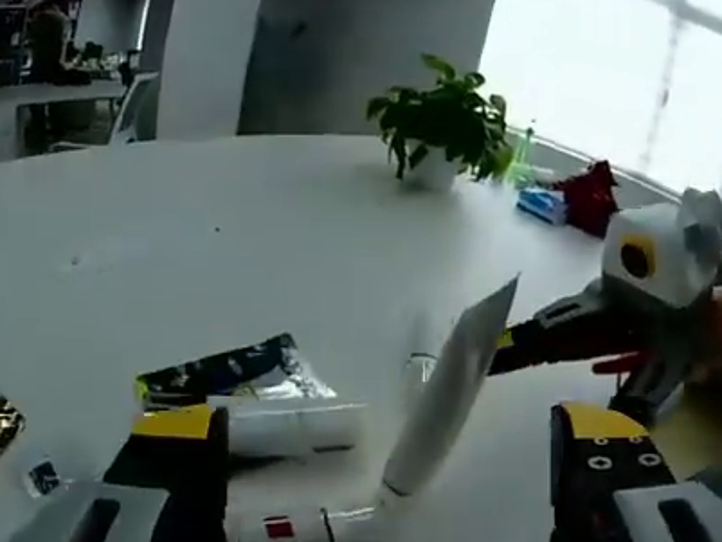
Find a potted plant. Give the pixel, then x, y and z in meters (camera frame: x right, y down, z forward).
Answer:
(438, 128), at (0.187, -0.346, 0.869)

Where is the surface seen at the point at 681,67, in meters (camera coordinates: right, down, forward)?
(1.840, -1.135, 1.360)

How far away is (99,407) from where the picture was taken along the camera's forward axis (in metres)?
0.248

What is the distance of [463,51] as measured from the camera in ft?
7.081

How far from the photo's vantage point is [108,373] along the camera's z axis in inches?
11.06

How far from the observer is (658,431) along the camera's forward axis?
0.316 metres

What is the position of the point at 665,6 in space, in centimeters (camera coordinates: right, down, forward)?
(177.1, -151.7, 126.0)

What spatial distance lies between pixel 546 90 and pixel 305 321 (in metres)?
2.297

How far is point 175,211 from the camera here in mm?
582

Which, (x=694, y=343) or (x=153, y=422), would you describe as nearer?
(x=153, y=422)

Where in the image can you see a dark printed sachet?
[222, 370]

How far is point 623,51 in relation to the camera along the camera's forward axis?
1567mm

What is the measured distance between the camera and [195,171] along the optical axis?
0.769 metres

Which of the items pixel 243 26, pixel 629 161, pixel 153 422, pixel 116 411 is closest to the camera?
pixel 153 422

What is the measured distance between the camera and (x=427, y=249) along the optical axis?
0.648m

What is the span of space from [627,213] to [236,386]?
32.7cm

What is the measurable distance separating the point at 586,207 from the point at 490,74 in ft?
5.432

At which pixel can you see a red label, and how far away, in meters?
(285,530), 0.185 meters

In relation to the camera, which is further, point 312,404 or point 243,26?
point 243,26

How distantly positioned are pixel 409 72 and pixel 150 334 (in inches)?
103.27
